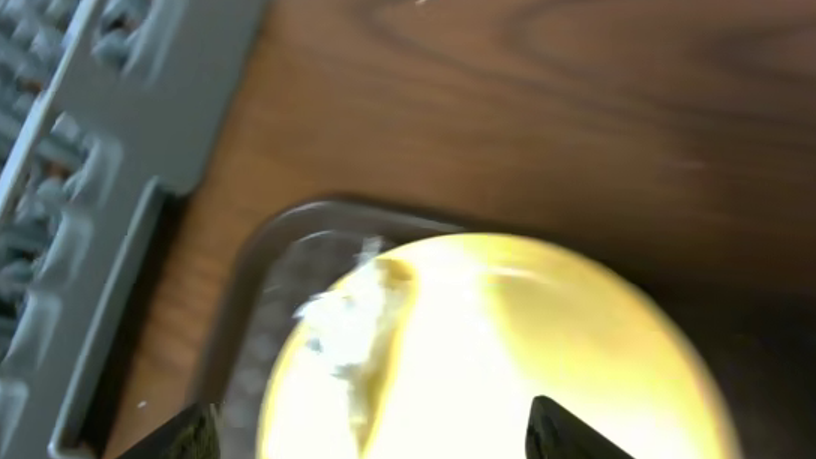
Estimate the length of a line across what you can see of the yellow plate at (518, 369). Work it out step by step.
Actual span ≈ 18.4 cm
Edges: (267, 384), (714, 384)
Span in the image = 714 - 267 = 447 px
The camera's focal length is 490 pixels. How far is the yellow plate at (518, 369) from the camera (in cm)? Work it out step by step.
Distance = focal length · actual span / span in the image = 490 · 18.4 / 447 = 20.2 cm
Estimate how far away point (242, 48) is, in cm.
30.6
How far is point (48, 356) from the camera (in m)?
0.22
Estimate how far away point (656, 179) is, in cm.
23.1
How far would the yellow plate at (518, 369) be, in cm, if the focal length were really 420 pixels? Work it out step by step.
Distance = focal length · actual span / span in the image = 420 · 18.4 / 447 = 17.3 cm
